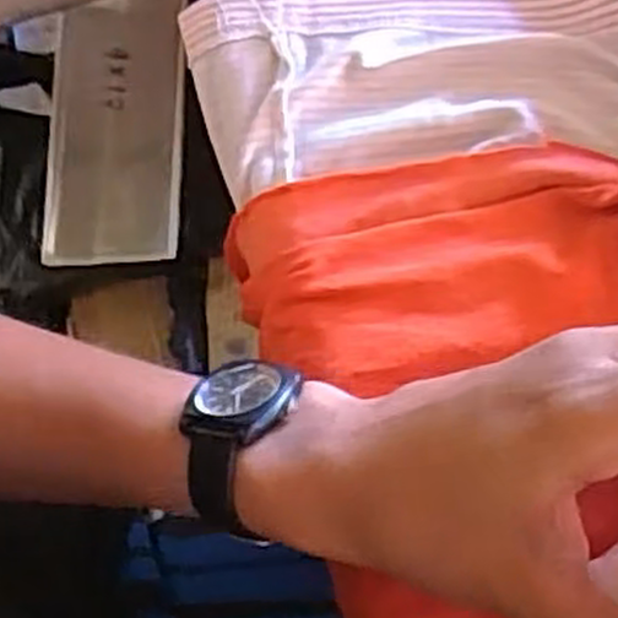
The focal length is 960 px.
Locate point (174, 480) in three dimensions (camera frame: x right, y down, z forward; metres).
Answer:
(-0.039, 0.051, 0.287)

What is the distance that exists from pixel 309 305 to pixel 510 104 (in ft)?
0.328

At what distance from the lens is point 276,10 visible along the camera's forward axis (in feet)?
1.221

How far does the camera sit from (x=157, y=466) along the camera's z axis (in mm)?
289

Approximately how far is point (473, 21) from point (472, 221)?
7.8cm

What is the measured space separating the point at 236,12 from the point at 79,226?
0.467m

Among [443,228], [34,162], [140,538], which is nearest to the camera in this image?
[443,228]

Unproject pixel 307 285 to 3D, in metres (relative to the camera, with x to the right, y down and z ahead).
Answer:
(0.000, -0.007, 0.330)

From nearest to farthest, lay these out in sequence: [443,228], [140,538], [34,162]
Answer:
1. [443,228]
2. [140,538]
3. [34,162]

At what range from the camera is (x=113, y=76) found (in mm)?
827

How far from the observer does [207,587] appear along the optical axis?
1.497 feet

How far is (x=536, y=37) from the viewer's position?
350 mm

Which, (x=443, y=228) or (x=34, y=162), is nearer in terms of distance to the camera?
(x=443, y=228)

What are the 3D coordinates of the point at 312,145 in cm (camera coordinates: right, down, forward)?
(0.2, -5.7, 35.2)

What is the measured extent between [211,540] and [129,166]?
417mm

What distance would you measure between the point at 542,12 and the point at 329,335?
14.1cm

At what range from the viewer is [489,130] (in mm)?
344

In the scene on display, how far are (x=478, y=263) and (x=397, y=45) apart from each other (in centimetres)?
8.9

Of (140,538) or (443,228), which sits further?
(140,538)

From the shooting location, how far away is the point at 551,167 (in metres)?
0.331

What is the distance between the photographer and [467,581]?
235 millimetres

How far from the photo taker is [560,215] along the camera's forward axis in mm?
329
